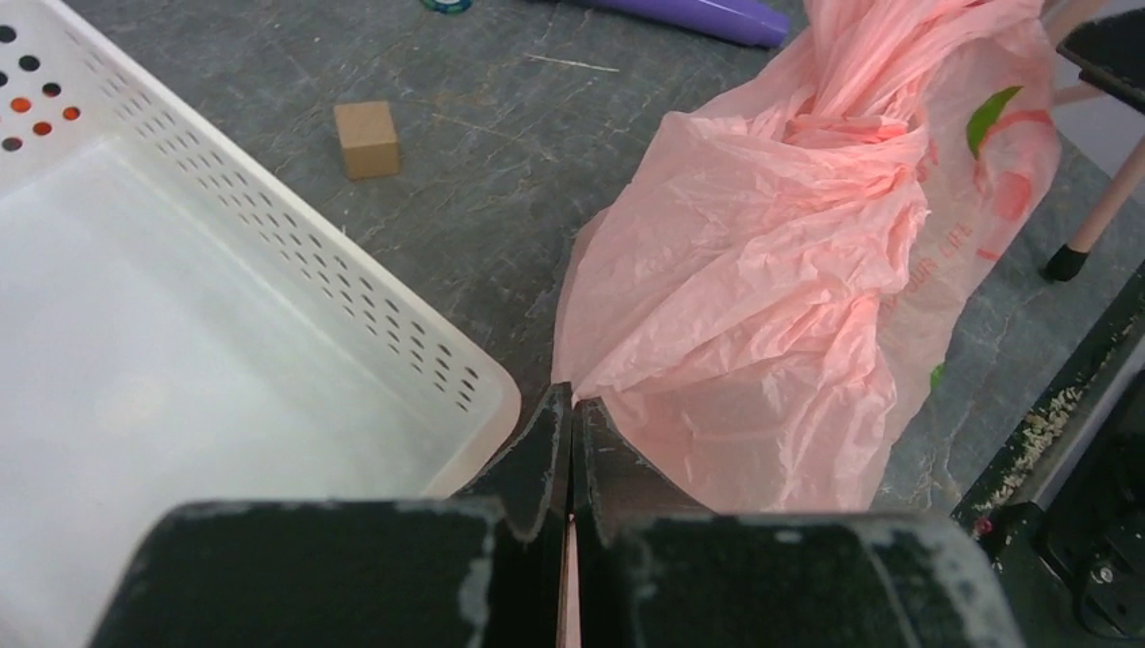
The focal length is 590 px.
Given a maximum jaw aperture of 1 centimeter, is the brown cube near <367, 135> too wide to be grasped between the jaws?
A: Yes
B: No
A
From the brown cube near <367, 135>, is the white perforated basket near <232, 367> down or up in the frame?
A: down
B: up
A
